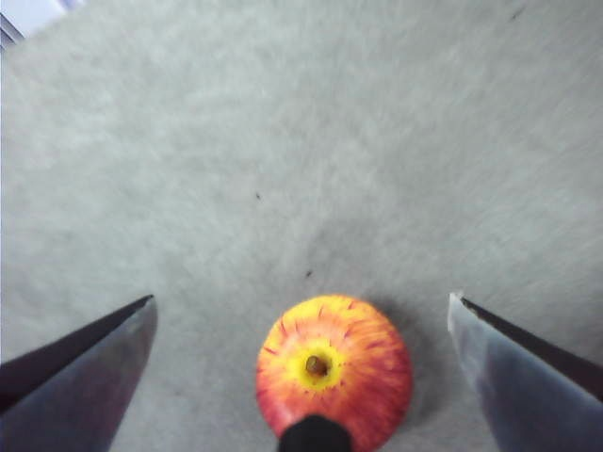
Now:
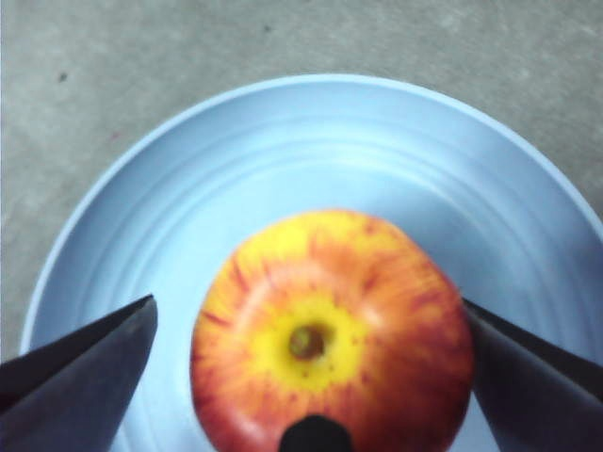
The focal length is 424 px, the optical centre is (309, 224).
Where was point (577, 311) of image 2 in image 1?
out of view
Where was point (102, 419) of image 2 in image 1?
on the gripper
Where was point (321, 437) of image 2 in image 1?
on the gripper
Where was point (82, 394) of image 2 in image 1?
on the gripper
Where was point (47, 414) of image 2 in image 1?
on the gripper
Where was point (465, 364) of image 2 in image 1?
on the gripper
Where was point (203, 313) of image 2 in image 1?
moved
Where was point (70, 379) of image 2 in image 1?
on the gripper
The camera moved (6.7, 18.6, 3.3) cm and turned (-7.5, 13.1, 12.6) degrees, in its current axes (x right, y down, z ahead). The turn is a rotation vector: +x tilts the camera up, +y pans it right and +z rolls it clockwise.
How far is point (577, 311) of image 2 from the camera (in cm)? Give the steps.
In image 1: out of view, so can't triangulate
Depth ≈ 15.1 cm
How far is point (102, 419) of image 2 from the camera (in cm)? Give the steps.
In image 1: it moves with the camera, so can't triangulate
Depth ≈ 10.0 cm
